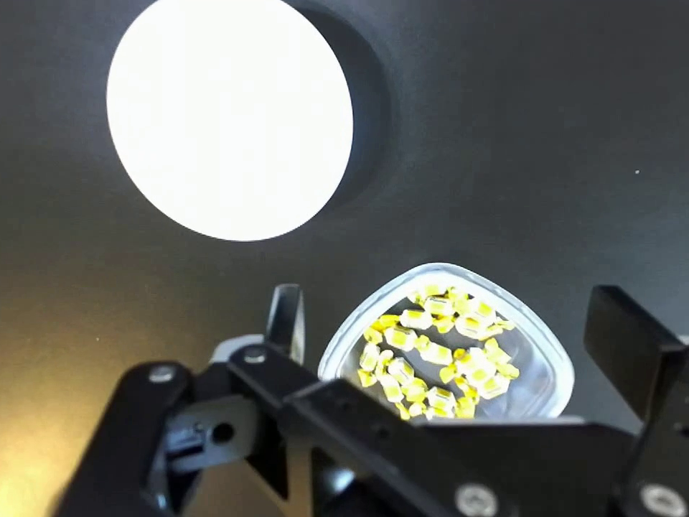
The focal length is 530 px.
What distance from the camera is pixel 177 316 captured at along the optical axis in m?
0.49

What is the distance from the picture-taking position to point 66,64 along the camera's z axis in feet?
1.40

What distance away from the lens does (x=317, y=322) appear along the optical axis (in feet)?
1.55

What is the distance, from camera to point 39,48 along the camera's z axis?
42.7cm

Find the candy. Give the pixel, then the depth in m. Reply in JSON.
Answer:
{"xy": [436, 352], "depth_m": 0.444}

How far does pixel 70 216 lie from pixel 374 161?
0.906 feet

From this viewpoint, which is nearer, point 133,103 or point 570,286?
point 133,103

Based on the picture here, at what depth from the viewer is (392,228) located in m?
0.43

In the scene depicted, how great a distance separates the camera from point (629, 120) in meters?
0.38

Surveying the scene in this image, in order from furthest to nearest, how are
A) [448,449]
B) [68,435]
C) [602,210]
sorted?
[68,435], [602,210], [448,449]

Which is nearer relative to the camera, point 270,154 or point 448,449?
point 448,449

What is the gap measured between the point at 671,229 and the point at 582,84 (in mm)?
133

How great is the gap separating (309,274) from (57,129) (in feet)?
0.80

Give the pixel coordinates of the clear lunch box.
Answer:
(535, 366)

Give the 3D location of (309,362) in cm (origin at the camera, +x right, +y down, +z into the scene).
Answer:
(-3.2, 9.7, 49.0)

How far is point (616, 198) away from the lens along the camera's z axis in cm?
40.1

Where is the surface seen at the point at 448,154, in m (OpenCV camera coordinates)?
(0.081, -0.081, 0.408)

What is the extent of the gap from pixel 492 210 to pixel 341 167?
138 mm

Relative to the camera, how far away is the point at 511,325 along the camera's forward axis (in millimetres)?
433
